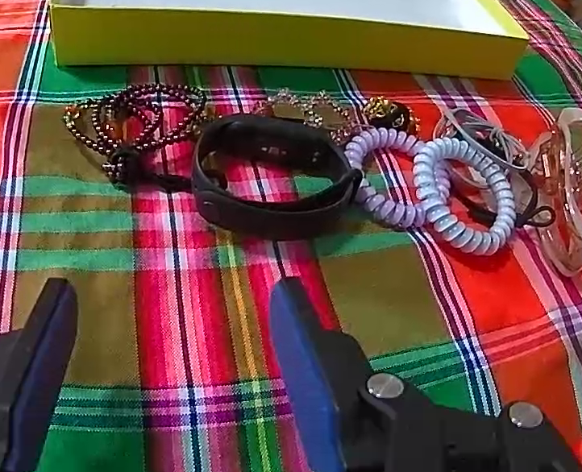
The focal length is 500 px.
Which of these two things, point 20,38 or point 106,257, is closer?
point 106,257

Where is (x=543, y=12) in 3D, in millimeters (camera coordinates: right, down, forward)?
(246, -188, 384)

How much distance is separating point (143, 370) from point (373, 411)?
0.285 ft

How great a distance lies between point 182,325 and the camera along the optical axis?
0.518 ft

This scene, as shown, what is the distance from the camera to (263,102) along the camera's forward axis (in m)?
0.225

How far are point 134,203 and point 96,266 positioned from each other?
0.030m

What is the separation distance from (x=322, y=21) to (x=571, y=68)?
0.782 feet

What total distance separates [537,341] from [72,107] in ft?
0.717

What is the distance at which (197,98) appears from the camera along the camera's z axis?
0.219 meters

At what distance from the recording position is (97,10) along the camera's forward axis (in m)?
0.192

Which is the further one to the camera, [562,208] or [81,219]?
[562,208]

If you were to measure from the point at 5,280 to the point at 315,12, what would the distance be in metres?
0.237

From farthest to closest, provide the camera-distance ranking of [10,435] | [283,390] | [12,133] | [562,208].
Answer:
[562,208] → [12,133] → [283,390] → [10,435]

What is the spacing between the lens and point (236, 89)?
22.9 cm

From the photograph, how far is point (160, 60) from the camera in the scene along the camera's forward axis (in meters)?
0.225

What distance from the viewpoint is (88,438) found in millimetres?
127

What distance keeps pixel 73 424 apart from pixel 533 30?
41.2cm

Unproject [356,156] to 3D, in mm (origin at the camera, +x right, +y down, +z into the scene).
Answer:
(29, -33, 210)

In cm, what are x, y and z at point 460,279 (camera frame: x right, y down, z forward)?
(6.9, 1.9, 19.3)

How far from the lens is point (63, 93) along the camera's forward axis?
204 millimetres

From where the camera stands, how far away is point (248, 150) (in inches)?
7.92

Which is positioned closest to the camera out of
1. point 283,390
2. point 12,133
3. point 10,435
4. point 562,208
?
point 10,435

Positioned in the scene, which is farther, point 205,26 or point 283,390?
point 205,26
